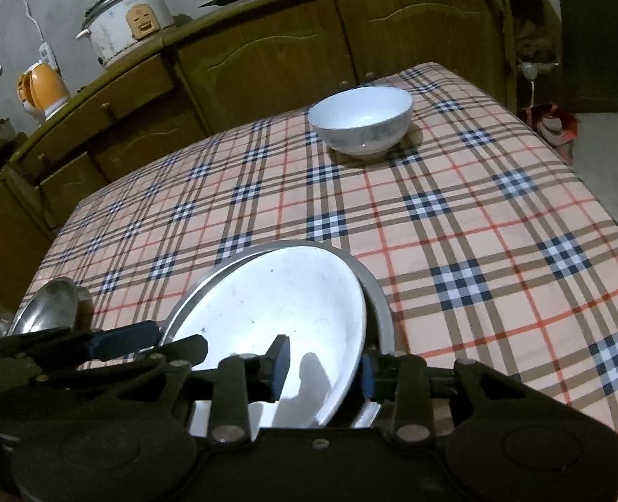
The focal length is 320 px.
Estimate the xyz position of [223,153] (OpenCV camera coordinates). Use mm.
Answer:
(-149, -169, 519)

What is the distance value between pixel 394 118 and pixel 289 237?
0.564 ft

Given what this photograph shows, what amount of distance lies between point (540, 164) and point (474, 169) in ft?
0.27

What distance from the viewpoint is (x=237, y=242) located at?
340 mm

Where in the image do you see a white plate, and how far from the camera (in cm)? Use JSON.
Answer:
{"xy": [276, 304], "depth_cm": 18.9}

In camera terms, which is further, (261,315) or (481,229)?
(481,229)

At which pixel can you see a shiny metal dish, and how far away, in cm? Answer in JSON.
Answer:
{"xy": [51, 304], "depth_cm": 35.6}

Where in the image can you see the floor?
(616, 147)

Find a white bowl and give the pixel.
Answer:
[361, 117]

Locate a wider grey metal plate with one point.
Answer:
(376, 295)

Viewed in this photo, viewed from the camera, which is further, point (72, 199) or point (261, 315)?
point (72, 199)

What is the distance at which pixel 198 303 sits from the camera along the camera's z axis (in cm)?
19.5

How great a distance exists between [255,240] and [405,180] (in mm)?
176

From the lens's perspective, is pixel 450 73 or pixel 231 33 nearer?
pixel 450 73

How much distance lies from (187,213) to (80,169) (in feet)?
2.28

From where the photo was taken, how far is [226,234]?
1.173 ft

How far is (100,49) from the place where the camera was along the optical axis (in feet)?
2.17

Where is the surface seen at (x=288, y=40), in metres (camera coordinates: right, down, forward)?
(-0.047, -0.460, 0.580)

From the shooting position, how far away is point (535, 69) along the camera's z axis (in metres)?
0.51

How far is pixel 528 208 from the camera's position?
0.813ft

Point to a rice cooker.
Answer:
(124, 20)

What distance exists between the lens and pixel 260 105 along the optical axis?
0.69 m

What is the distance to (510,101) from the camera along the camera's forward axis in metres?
0.64
